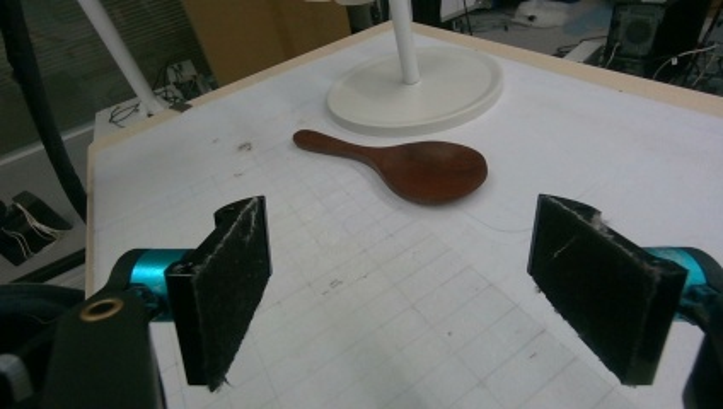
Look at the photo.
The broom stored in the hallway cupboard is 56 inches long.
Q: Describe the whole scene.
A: A brown wooden spoon lies on a white tabletop marked with a faint grid, in front of a round white base with a pole. Two black gripper jaws with teal parts behind them are open in the foreground. Cables and other equipment can be seen in the background beyond the table.
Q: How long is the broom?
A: The broom is 56 inches long.
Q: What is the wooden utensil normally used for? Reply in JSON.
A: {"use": "scooping or serving food"}
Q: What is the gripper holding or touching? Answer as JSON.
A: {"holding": null, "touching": null}
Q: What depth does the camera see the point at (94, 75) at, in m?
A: The point at (94, 75) sits about 2.375m away.
